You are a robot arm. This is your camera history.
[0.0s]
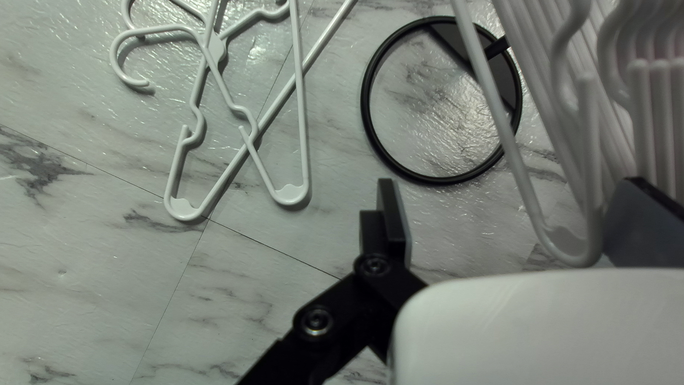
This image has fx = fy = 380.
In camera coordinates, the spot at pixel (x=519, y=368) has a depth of 0.06 meters.
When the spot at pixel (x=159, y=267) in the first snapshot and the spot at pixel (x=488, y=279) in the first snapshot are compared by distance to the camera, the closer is the spot at pixel (x=488, y=279) in the first snapshot.
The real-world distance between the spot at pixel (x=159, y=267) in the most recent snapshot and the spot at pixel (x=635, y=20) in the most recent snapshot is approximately 0.38 meters.
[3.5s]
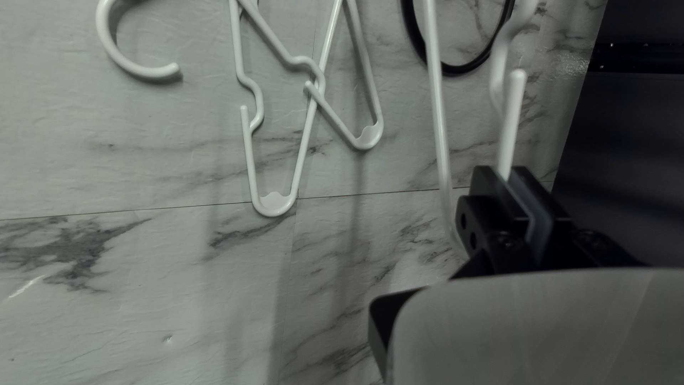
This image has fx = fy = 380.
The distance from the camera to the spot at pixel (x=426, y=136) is 0.39 meters.
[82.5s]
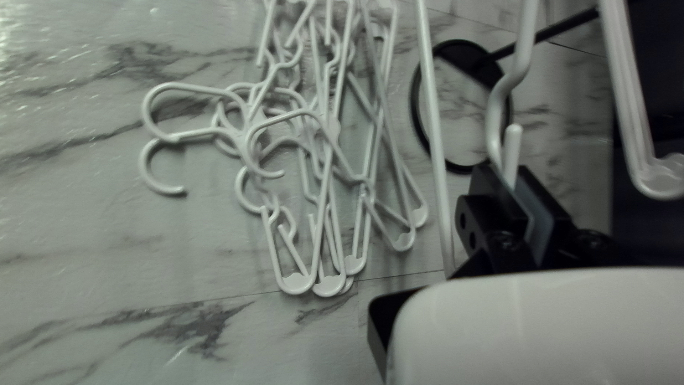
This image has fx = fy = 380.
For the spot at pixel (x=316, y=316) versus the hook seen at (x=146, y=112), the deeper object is the spot at pixel (x=316, y=316).
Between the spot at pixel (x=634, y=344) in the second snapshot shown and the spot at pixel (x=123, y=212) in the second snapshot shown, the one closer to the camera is the spot at pixel (x=634, y=344) in the second snapshot shown.
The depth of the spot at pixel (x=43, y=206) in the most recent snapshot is 0.29 meters.
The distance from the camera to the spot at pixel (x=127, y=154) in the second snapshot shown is 0.22 meters.
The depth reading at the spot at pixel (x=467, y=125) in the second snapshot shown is 0.42 meters.
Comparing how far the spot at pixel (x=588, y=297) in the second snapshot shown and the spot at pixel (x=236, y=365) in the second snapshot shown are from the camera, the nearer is the spot at pixel (x=588, y=297) in the second snapshot shown.
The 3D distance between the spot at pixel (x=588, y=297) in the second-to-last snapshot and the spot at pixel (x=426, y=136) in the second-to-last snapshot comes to 0.33 meters.
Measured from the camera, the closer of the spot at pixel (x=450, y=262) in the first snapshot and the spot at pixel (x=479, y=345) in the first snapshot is the spot at pixel (x=479, y=345) in the first snapshot.
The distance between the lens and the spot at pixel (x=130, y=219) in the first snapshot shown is 0.35 meters.
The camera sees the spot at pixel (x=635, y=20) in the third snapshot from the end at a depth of 0.13 meters.
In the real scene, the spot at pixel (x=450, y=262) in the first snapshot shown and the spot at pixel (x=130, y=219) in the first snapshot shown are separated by 0.31 meters, point to point.
